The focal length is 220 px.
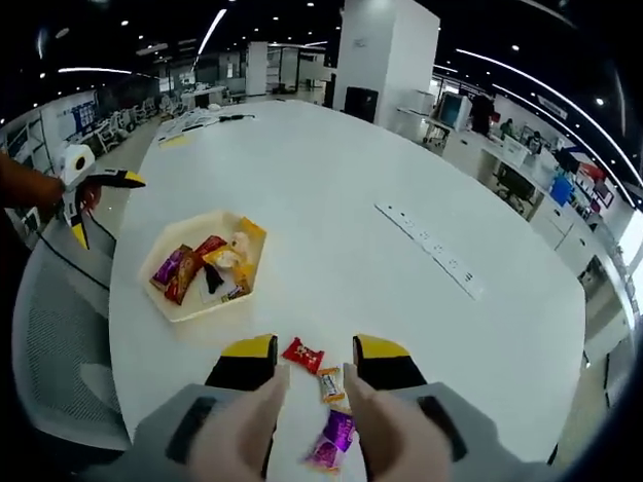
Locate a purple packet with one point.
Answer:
(329,442)

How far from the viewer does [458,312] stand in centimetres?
28.7

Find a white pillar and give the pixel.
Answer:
(387, 50)

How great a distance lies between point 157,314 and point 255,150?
0.586 metres

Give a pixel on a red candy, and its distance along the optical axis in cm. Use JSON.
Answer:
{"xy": [301, 355], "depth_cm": 22.2}

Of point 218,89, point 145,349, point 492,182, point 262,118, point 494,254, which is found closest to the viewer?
point 145,349

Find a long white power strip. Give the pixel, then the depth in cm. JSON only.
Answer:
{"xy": [433, 251], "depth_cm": 38.4}

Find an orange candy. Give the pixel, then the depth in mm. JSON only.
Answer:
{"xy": [329, 385], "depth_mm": 203}

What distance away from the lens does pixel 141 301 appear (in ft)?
0.794

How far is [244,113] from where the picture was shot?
3.698ft

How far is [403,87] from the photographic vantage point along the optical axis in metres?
2.247

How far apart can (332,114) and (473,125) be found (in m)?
3.605

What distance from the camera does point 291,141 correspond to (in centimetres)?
73.4

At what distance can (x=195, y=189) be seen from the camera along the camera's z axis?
0.464 meters

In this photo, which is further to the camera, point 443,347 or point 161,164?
point 161,164

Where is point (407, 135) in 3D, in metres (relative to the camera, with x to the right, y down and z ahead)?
(1.316, -1.607, 2.831)

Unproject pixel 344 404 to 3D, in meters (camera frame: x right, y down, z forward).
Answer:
(0.026, 0.182, 0.191)

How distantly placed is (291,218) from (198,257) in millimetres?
192

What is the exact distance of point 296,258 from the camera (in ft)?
1.123

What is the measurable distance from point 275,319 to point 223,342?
7.5 cm

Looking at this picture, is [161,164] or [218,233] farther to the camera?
[161,164]

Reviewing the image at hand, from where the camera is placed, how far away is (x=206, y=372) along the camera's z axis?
19.7 centimetres

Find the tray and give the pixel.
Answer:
(197, 317)
